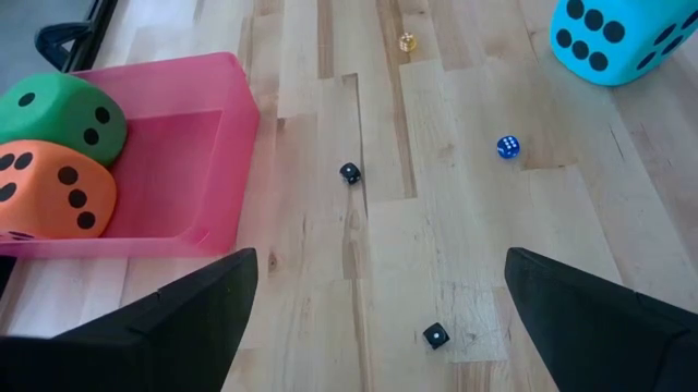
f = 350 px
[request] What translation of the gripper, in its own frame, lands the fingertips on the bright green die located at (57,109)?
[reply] Go 28.2 cm to the left, 2.4 cm up and 23.3 cm forward.
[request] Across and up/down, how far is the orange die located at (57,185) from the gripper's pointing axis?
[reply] The alignment correction needed for the orange die located at (57,185) in the gripper's own frame is 26.2 cm to the left and 3.5 cm down.
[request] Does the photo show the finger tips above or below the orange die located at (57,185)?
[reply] In the photo, the finger tips are below the orange die located at (57,185).
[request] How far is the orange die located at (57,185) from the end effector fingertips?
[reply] About 32.3 cm straight-line.
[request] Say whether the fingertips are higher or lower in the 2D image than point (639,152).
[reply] The fingertips are lower in the 2D image.
